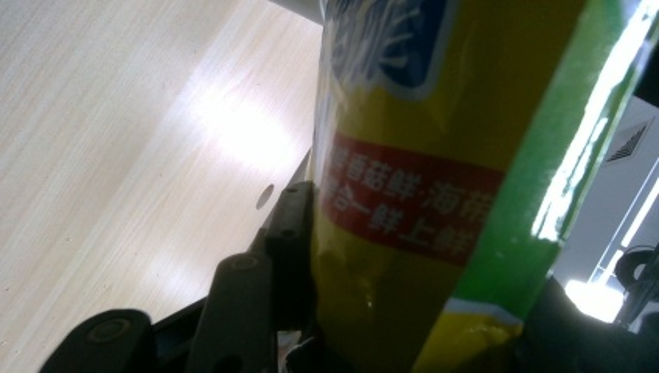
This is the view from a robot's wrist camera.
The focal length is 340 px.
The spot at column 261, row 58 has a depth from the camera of 13 inches.
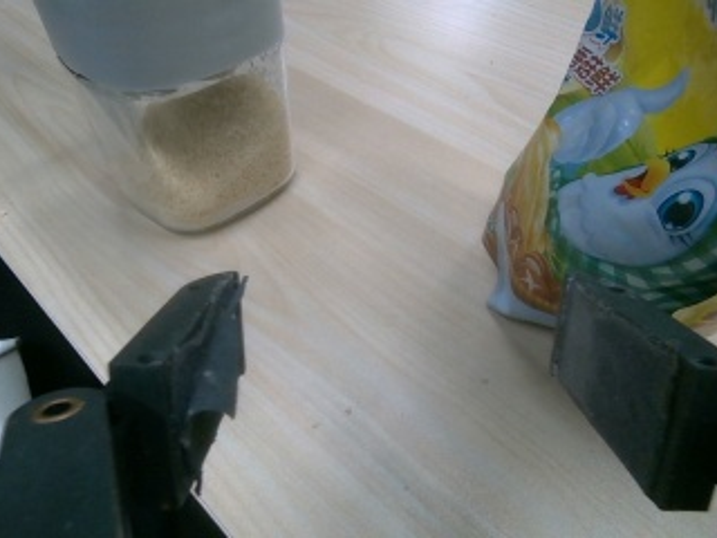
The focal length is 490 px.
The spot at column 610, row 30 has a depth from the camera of 6 inches.
